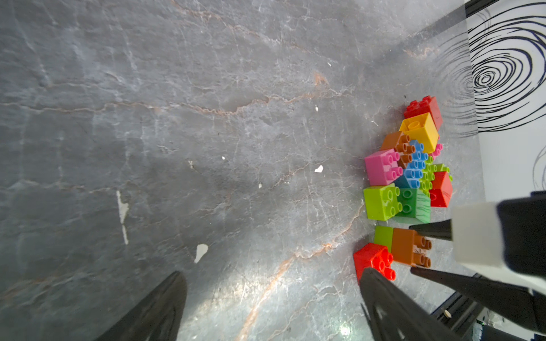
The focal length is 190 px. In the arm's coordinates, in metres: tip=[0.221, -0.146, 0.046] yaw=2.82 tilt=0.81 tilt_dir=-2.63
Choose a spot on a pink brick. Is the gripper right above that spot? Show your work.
Pink brick: at (384, 171)
Where the gripper would land: (236, 257)
Offset right in the image: about 0.157 m
Offset up in the image: about 0.061 m
Image right, in the arm's axes = (cos(yaw), sin(yaw)) = (cos(2.82), sin(2.82)) = (-0.949, 0.316)
Image up, in the arm's axes = (-sin(yaw), cos(yaw)) = (-0.316, -0.949)
Move = offset right * image right + offset up * image up = 0.157 * (-0.949, 0.316) + 0.061 * (-0.316, -0.949) = (-0.168, -0.008) m
New position = tip + move = (0.221, -0.146) + (-0.168, -0.008) = (0.053, -0.154) m
Distance to move = sqrt((-0.168)^2 + (-0.008)^2) = 0.168 m
Lined up (within 0.02 m)? 0.168 >= 0.02, so no
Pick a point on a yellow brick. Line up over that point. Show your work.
Yellow brick: at (418, 127)
Where the gripper would land: (236, 257)
Offset right in the image: about 0.248 m
Offset up in the image: about 0.120 m
Image right, in the arm's axes = (cos(yaw), sin(yaw)) = (cos(2.82), sin(2.82)) = (-0.949, 0.316)
Image up, in the arm's axes = (-sin(yaw), cos(yaw)) = (-0.316, -0.949)
Move = offset right * image right + offset up * image up = 0.248 * (-0.949, 0.316) + 0.120 * (-0.316, -0.949) = (-0.273, -0.036) m
New position = tip + move = (0.221, -0.146) + (-0.273, -0.036) = (-0.052, -0.182) m
Distance to move = sqrt((-0.273)^2 + (-0.036)^2) = 0.275 m
Already lined up (within 0.02 m)? 0.275 >= 0.02, so no
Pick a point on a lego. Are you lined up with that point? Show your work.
Lego: at (384, 206)
Where the gripper would land: (236, 257)
Offset right in the image: about 0.152 m
Offset up in the image: about 0.027 m
Image right, in the arm's axes = (cos(yaw), sin(yaw)) = (cos(2.82), sin(2.82)) = (-0.949, 0.316)
Image up, in the arm's axes = (-sin(yaw), cos(yaw)) = (-0.316, -0.949)
Move = offset right * image right + offset up * image up = 0.152 * (-0.949, 0.316) + 0.027 * (-0.316, -0.949) = (-0.153, 0.022) m
New position = tip + move = (0.221, -0.146) + (-0.153, 0.022) = (0.068, -0.124) m
Distance to move = sqrt((-0.153)^2 + 0.022^2) = 0.155 m
Lined up (within 0.02 m)? 0.155 >= 0.02, so no
